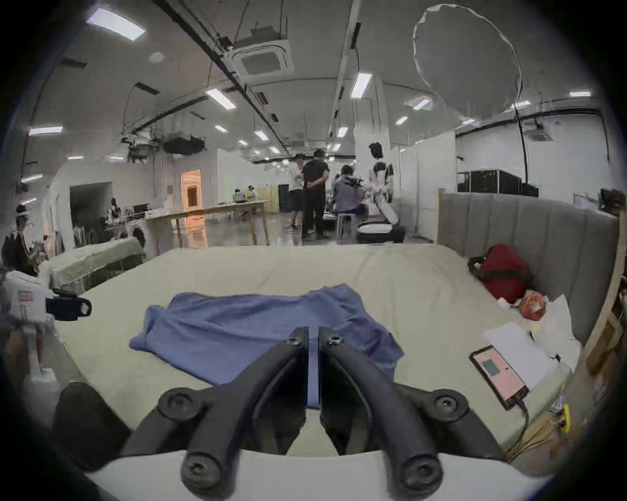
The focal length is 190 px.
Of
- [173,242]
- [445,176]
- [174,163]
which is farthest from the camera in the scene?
[174,163]

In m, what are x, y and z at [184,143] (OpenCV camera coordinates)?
(-4.639, -3.856, 4.864)

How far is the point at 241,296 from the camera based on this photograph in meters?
0.543

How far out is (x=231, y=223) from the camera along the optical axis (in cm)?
633.1

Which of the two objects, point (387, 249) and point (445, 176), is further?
point (445, 176)

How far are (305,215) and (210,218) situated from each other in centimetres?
529.5

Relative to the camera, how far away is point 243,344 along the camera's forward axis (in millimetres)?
351

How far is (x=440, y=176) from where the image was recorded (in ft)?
7.439

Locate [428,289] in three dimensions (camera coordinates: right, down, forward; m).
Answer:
(0.389, 0.132, 0.539)

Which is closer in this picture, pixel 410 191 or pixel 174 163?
pixel 410 191

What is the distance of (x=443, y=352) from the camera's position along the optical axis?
0.943 ft

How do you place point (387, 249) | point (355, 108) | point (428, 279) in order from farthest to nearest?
point (355, 108) → point (387, 249) → point (428, 279)

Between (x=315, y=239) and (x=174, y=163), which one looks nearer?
(x=315, y=239)

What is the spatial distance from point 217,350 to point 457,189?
293.7 cm

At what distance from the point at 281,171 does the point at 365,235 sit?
255.07 inches

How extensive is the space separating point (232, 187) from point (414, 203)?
7.061 m

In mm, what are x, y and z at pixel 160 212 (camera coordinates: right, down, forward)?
(-2257, -565, 2083)

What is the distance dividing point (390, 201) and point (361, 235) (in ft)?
2.198

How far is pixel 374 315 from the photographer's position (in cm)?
44.9

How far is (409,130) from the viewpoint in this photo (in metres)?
6.983

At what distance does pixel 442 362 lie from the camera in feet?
0.865

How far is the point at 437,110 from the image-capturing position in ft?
16.753

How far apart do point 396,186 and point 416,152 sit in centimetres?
111.3
